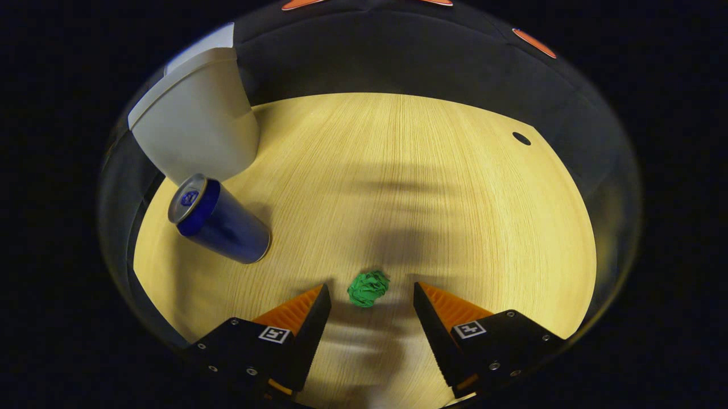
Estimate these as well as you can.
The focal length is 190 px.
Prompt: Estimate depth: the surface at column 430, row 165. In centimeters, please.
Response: 23.4 cm

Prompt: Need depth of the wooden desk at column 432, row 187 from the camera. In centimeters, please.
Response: 21.3 cm

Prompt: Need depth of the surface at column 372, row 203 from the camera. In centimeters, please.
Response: 20.4 cm

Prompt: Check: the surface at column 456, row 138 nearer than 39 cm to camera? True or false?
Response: True

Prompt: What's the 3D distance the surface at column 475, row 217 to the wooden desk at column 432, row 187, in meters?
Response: 0.067 m

